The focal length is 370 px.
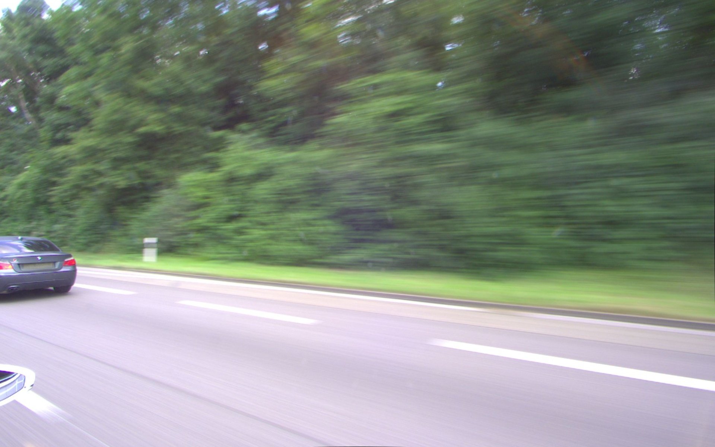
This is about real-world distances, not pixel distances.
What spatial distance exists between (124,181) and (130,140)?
2124 millimetres

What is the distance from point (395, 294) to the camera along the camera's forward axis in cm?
871

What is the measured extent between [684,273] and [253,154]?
1516cm

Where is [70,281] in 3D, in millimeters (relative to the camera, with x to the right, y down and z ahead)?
(-6484, 1109, 8247)

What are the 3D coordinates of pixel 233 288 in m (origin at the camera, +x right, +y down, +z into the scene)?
(-3.39, 1.53, 9.97)

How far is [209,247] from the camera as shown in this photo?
54.4ft

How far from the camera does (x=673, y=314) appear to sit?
20.2 ft

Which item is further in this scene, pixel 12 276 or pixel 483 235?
pixel 483 235

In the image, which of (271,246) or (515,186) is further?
(271,246)

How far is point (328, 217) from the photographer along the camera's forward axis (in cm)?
1281

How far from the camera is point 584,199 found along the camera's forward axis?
925cm

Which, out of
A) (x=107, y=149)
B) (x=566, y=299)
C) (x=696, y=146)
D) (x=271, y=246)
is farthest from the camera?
(x=107, y=149)

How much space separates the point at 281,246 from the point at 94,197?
15.7m

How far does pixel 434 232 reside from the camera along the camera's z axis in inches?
425

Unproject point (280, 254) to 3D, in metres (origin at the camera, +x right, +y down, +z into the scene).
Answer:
(-2.87, 0.87, 13.63)

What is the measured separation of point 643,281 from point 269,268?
10630 millimetres

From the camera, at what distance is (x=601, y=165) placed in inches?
405

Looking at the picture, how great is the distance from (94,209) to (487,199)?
2322 centimetres

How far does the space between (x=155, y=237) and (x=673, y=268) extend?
19.6 meters

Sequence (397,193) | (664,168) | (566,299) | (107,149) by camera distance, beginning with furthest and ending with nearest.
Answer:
(107,149) > (397,193) > (664,168) > (566,299)

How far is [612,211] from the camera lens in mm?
8923

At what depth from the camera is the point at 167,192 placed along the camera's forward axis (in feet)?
60.5
